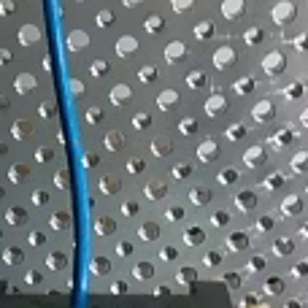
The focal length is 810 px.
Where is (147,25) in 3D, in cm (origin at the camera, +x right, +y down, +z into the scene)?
(-0.3, -5.2, 33.7)

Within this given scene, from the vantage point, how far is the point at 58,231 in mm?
361

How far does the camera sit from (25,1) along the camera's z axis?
0.329 metres

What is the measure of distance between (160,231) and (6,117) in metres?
0.085

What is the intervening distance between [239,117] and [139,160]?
46 millimetres

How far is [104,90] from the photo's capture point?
342mm

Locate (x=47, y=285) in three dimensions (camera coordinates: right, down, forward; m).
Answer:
(-0.049, 0.061, 0.370)

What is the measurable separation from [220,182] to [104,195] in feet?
0.167

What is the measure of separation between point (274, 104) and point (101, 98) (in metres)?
0.072

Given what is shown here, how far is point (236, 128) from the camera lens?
353 mm

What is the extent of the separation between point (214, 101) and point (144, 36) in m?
0.041

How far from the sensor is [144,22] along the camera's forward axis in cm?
33.4

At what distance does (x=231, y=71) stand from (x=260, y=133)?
30 mm

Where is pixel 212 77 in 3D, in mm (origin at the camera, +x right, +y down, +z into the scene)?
(24, -31, 342)

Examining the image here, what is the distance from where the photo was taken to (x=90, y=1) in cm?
33.0

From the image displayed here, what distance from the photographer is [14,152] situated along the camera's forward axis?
349mm

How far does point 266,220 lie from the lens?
0.366 m

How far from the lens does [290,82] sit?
0.344 metres
